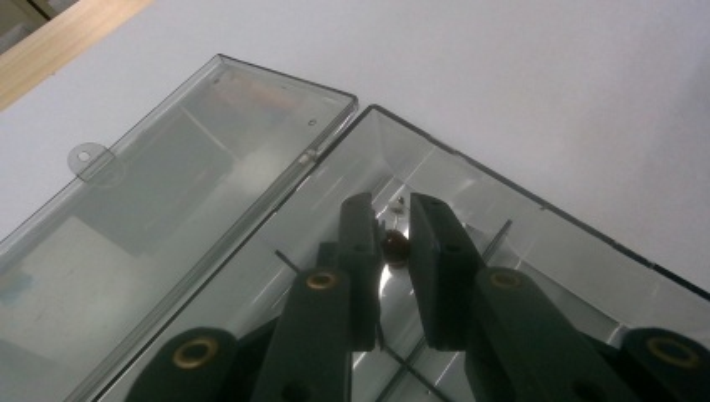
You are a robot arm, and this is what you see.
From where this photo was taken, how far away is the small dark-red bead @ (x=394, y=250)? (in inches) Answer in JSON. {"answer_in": 4.3}
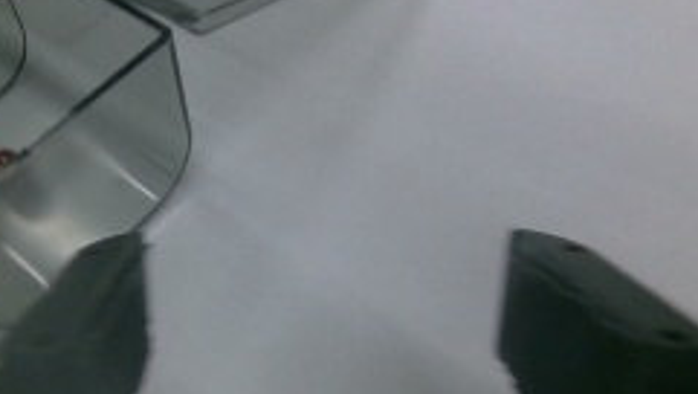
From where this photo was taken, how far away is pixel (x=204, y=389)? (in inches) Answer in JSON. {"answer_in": 4.9}
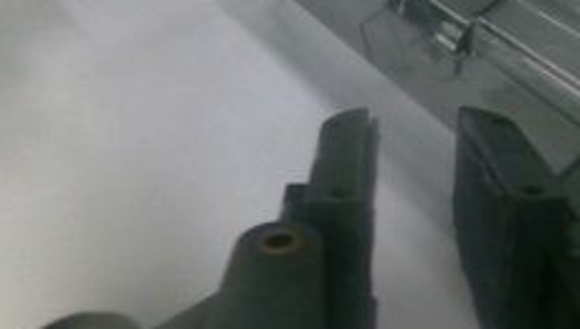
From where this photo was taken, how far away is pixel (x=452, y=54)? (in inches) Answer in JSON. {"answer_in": 3.5}
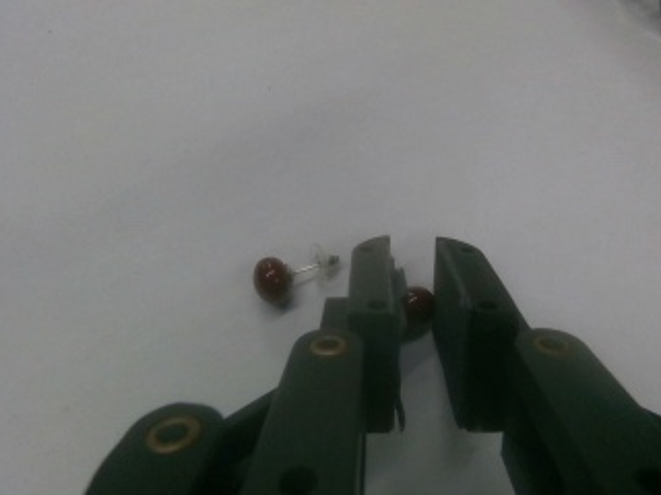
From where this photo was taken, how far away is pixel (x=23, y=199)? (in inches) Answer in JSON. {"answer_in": 5.3}
